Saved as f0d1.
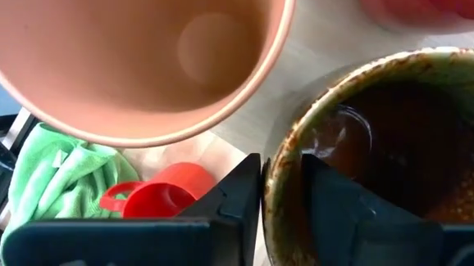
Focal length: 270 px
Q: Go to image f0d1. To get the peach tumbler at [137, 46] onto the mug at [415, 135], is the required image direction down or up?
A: down
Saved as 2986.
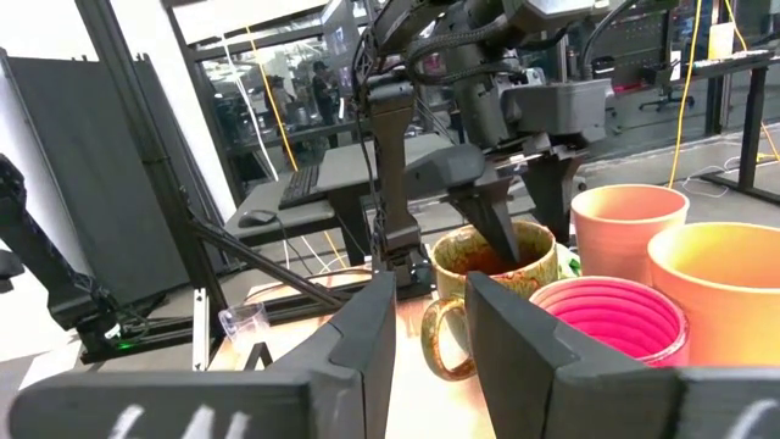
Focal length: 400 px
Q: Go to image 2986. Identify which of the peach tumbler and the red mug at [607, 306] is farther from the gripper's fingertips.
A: the peach tumbler
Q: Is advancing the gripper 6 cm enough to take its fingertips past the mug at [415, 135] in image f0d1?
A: yes
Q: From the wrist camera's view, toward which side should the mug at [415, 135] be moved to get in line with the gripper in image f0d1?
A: left
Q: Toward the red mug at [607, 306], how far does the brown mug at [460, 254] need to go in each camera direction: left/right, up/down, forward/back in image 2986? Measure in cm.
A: 8.1 cm right, 2.6 cm down, 11.3 cm back
